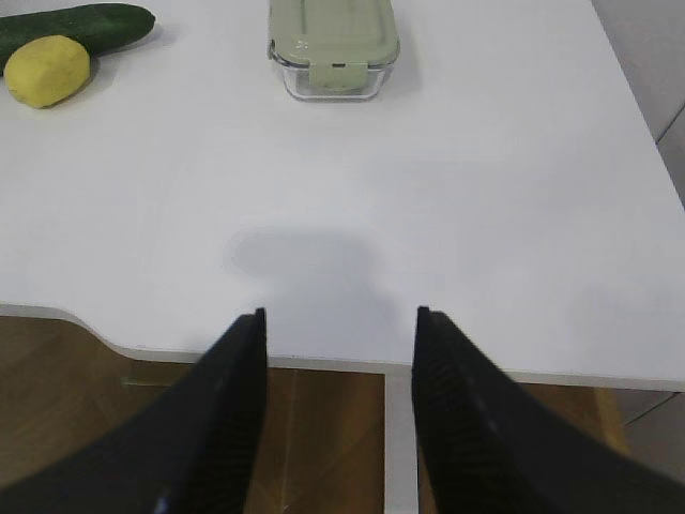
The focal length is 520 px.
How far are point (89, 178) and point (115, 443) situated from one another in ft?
1.232

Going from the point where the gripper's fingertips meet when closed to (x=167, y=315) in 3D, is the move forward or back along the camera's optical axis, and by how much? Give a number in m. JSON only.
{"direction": "forward", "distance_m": 0.220}

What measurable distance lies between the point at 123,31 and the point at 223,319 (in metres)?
0.290

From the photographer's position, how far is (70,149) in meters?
0.416

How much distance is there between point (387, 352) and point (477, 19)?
0.387 m

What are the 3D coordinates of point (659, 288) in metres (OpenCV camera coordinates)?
(0.223, 0.036, 0.375)

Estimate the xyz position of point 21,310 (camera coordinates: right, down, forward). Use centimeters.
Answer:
(-21.0, 4.7, 34.4)

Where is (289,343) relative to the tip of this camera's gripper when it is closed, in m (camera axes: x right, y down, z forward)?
(-0.034, 0.042, 0.214)

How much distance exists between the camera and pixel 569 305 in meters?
0.363

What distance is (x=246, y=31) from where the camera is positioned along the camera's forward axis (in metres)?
0.517

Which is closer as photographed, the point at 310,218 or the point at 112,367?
the point at 310,218

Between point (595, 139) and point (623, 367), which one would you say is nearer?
point (623, 367)

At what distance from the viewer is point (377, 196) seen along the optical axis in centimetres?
40.8

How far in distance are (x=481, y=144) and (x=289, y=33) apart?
0.182 meters

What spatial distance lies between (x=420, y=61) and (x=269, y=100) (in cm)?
15.3

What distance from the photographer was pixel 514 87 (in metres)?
0.493

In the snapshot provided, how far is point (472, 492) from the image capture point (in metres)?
0.079

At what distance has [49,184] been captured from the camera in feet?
1.294

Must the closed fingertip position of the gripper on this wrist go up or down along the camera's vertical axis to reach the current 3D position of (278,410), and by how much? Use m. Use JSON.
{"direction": "down", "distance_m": 0.327}

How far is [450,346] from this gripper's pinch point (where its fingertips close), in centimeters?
3.1

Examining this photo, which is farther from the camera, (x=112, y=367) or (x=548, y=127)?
(x=112, y=367)

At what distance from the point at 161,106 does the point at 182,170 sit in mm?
77

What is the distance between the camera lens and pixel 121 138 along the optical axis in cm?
42.6

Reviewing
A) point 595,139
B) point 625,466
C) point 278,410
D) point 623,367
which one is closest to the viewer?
point 625,466

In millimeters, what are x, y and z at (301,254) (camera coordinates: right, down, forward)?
(-31, 12, 373)

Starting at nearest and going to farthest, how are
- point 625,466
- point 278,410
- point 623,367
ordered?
point 625,466 < point 623,367 < point 278,410

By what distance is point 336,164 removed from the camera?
0.424 m
